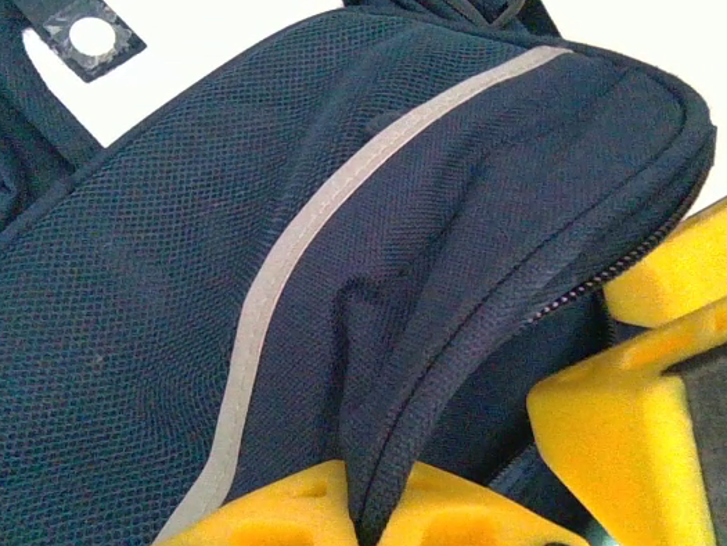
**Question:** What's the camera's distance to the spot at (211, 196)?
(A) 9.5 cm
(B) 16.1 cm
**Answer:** B

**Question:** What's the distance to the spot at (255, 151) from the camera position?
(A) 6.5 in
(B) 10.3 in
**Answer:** A

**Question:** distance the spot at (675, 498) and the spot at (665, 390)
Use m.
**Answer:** 0.014 m

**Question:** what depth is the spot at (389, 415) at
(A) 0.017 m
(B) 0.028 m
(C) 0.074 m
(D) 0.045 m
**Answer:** C

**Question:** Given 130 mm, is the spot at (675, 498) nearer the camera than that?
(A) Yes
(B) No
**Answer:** A

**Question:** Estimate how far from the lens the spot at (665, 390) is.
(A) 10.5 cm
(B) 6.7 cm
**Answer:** B

